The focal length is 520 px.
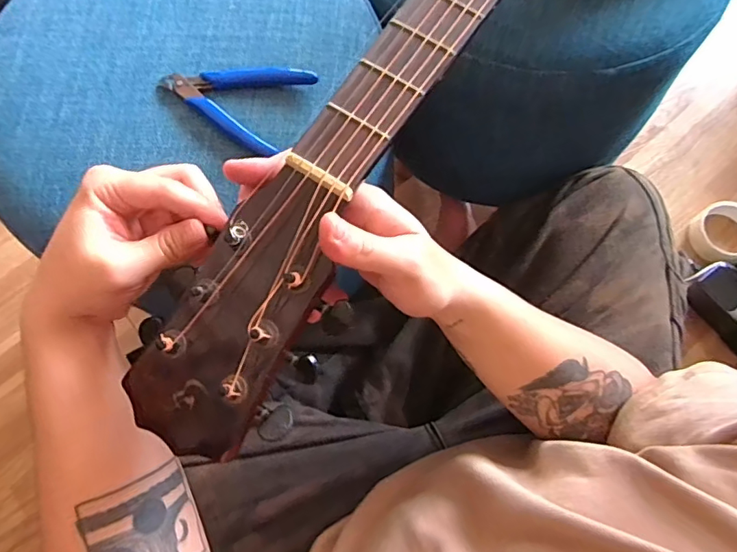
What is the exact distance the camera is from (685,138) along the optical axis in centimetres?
77.6

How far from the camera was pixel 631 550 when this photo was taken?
0.791 ft

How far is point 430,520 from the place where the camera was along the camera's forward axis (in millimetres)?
381

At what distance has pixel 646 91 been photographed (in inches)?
18.83

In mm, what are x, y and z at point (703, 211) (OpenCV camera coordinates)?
(478, -92, 720)

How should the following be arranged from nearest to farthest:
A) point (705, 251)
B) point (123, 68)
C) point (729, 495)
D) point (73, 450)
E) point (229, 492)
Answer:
point (729, 495)
point (73, 450)
point (123, 68)
point (229, 492)
point (705, 251)

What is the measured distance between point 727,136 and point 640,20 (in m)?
0.462

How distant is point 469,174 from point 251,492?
408mm

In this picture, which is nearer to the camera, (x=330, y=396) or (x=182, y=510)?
(x=182, y=510)

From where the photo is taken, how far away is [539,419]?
0.417 meters

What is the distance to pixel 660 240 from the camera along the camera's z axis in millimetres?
520

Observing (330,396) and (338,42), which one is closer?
(338,42)

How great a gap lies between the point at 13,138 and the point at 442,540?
17.28 inches

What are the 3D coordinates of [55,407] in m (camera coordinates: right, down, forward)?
(-0.192, 0.081, 0.328)

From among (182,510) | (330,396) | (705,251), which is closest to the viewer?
(182,510)

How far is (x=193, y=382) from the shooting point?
0.974 ft

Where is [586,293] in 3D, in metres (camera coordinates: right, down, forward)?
(0.218, 0.017, 0.509)

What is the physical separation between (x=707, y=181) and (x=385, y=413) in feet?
1.944

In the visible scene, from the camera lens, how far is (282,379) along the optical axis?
568mm

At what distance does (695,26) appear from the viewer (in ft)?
1.398

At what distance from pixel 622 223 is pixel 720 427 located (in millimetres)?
264

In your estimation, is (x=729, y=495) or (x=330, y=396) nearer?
(x=729, y=495)

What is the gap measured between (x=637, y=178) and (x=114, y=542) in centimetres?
55.4
